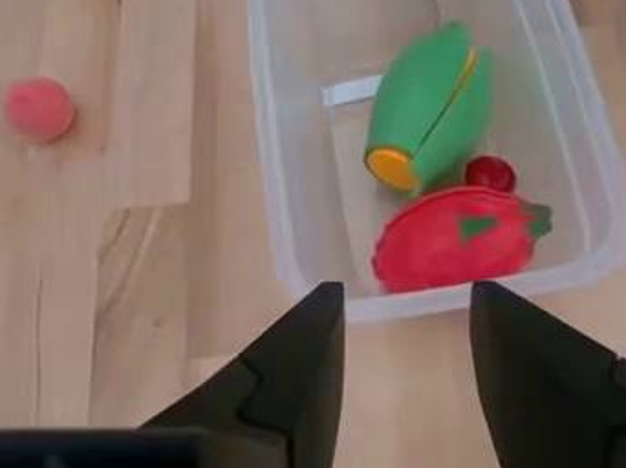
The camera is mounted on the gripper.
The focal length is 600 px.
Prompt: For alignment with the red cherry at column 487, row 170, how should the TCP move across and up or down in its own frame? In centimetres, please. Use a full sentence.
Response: The sideways and vertical offset from the gripper's axis to the red cherry at column 487, row 170 is 4.5 centimetres right and 2.4 centimetres down.

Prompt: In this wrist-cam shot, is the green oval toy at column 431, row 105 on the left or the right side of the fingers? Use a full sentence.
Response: Measured against the claw, the green oval toy at column 431, row 105 lies right.

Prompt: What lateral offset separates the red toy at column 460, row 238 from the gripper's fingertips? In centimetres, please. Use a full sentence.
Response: Lining my fingers up with the red toy at column 460, row 238 takes a sideways move of 2.7 centimetres right.

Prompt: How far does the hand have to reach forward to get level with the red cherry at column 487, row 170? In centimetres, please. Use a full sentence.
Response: The axial distance from the jaws to the red cherry at column 487, row 170 is 16.0 centimetres.

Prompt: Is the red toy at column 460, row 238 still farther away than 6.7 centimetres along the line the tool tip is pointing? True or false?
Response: true

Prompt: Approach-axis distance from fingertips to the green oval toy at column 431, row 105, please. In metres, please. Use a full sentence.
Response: The fingertips would draw even with the green oval toy at column 431, row 105 after a forward move of 0.159 metres.

